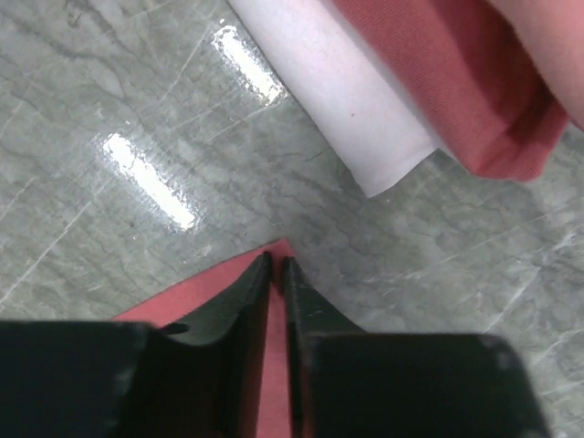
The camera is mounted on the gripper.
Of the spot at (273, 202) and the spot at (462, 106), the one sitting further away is the spot at (273, 202).
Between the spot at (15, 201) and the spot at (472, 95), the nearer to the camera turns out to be the spot at (472, 95).
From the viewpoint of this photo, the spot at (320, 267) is 15.6cm away.
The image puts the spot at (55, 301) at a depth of 15.9cm.
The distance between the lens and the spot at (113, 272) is 15.6cm.
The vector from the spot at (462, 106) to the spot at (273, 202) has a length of 7.7cm.
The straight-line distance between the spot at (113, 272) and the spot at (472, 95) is 15.2cm.
